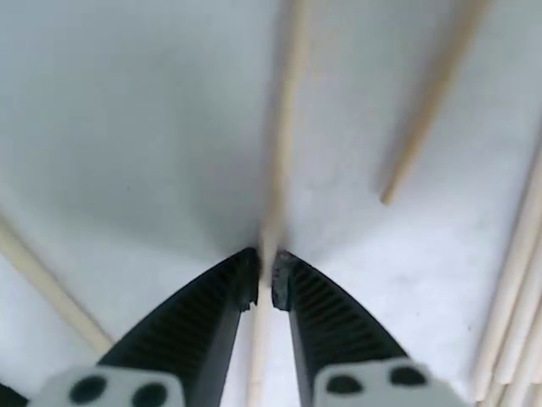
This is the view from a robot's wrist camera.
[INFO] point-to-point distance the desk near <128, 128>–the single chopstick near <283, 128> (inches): 2.0
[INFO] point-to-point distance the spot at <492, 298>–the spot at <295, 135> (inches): 4.2
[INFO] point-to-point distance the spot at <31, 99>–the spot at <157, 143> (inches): 1.6
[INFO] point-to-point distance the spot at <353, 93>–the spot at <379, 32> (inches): 0.7
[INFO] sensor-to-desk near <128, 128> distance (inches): 4.9
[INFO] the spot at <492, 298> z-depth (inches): 6.1
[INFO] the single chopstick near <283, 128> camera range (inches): 4.9
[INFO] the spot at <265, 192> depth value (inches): 5.3
